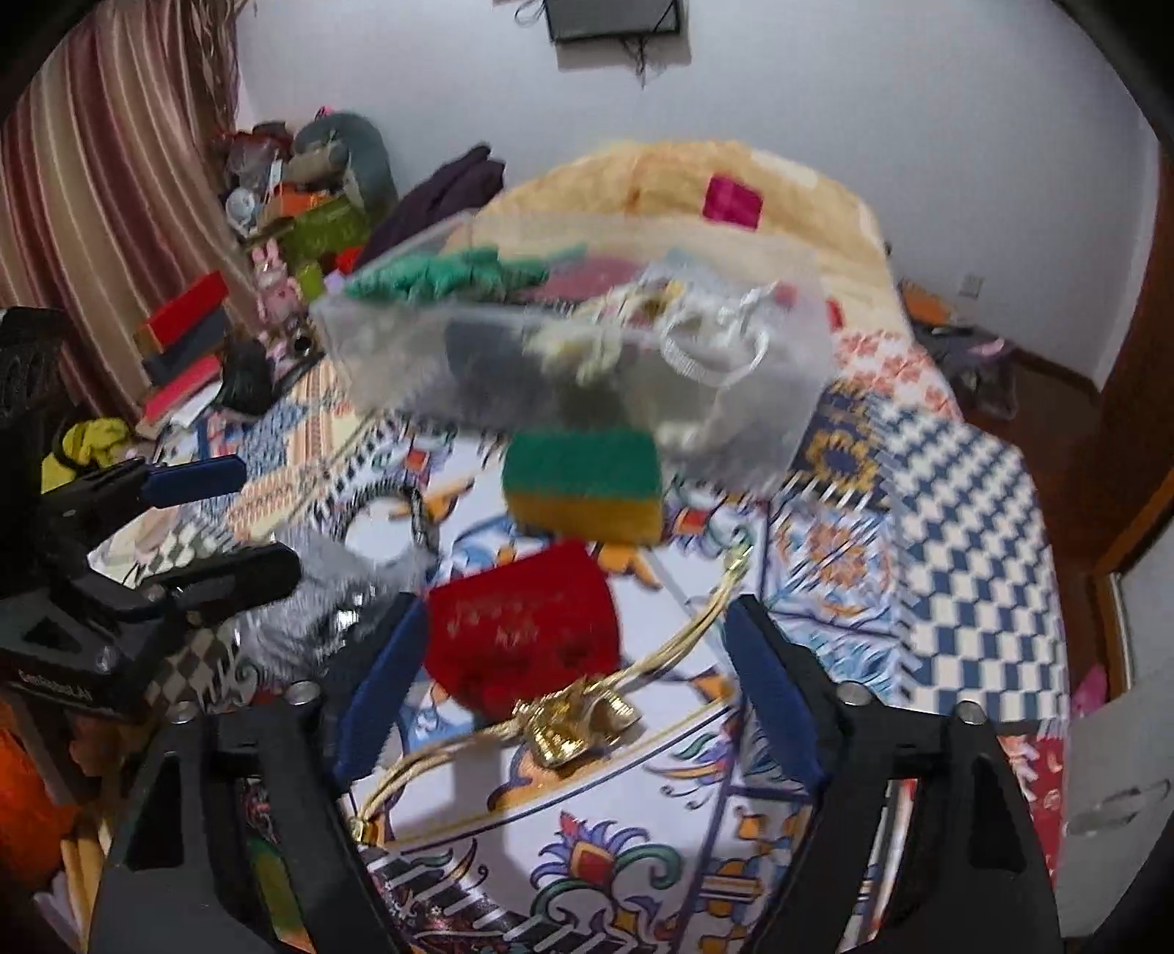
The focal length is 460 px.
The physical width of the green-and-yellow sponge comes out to 6.1 centimeters.
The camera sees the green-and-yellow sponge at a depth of 17.2 centimeters.
